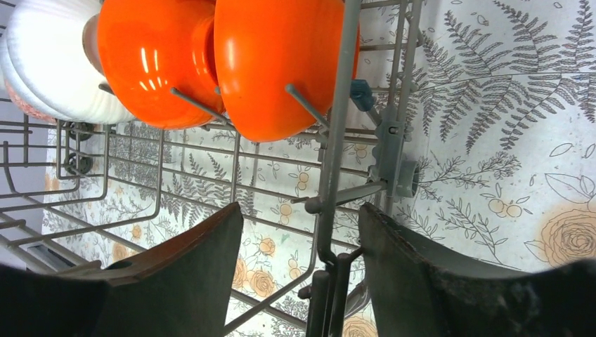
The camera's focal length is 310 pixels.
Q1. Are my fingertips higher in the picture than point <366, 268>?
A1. yes

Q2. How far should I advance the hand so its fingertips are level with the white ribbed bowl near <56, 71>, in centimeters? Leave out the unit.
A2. 11.8

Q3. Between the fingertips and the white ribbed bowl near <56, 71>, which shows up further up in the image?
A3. the white ribbed bowl near <56, 71>

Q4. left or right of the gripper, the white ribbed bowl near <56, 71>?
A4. left

